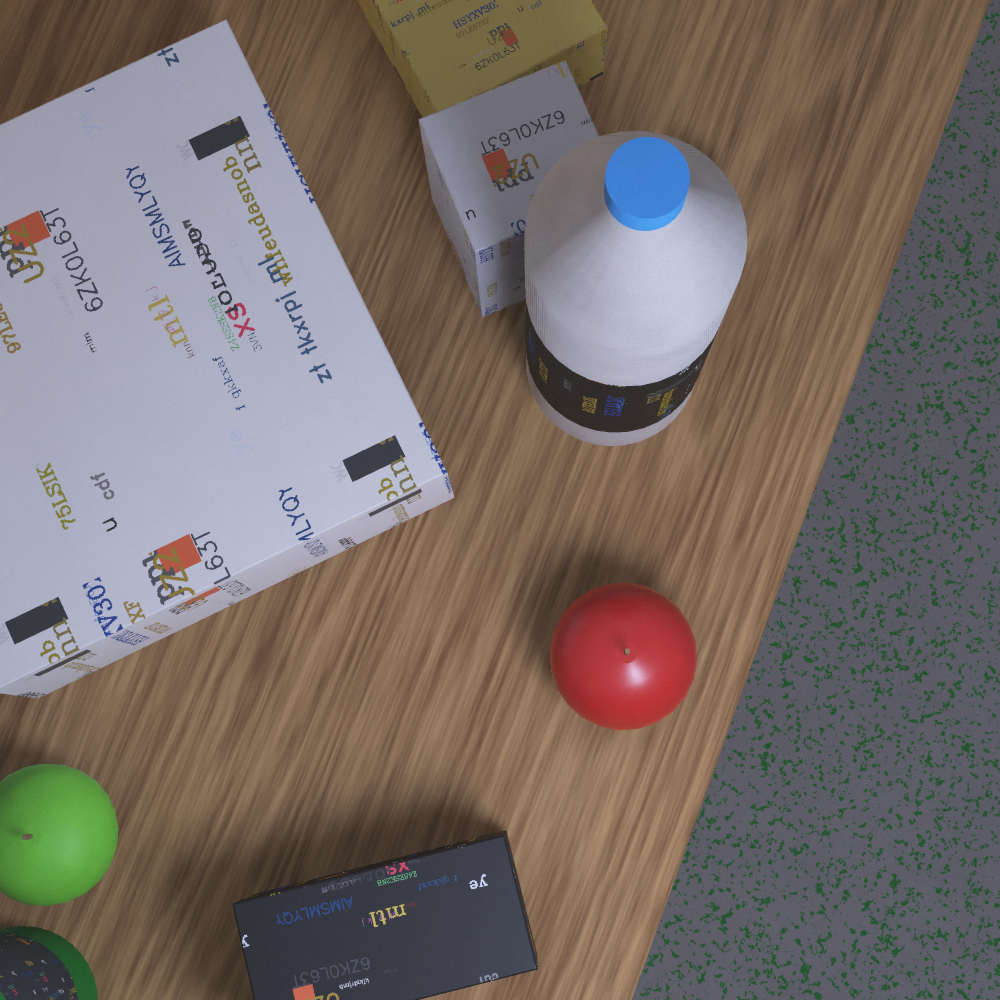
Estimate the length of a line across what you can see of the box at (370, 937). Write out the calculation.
Physical span ≈ 13.1 cm
Edge pixels: (247, 968), (523, 899)
Span in pixels = √((523 - 247)² + (968 - 899)²) = 284 px
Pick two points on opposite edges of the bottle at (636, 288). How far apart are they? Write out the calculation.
Physical span ≈ 8.6 cm
Edge pixels: (525, 288), (735, 288)
Span in pixels = 735 - 525 = 210 px
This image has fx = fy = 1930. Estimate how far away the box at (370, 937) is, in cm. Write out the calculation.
Distance = focal length × physical span / span in pixels = 1930 × 13.1 / 284 = 89.0 cm
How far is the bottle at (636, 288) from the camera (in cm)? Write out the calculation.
Distance = focal length × physical span / span in pixels = 1930 × 8.6 / 210 = 79.0 cm
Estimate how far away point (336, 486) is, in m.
0.897
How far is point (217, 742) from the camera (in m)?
0.966
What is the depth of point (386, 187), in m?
1.005
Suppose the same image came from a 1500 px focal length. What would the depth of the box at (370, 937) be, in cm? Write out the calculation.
Distance = focal length × physical span / span in pixels = 1500 × 13.1 / 284 = 69.2 cm
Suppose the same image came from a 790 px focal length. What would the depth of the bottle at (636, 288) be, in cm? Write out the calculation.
Distance = focal length × physical span / span in pixels = 790 × 8.6 / 210 = 32.4 cm
